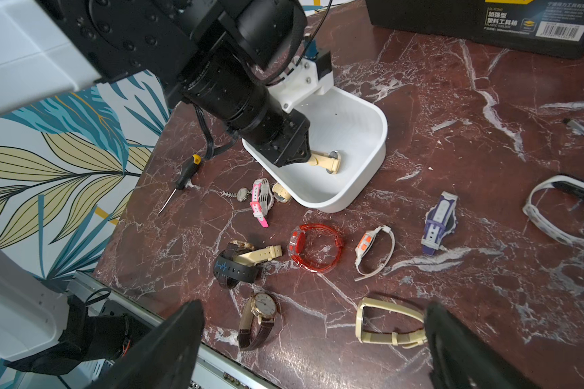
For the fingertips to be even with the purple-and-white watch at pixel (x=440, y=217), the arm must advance 15cm.
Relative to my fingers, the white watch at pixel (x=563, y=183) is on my right.
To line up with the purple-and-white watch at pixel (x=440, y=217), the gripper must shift right.
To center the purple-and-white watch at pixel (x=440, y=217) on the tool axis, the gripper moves 15cm right and 6cm down.
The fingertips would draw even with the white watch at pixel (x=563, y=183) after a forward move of 15cm.
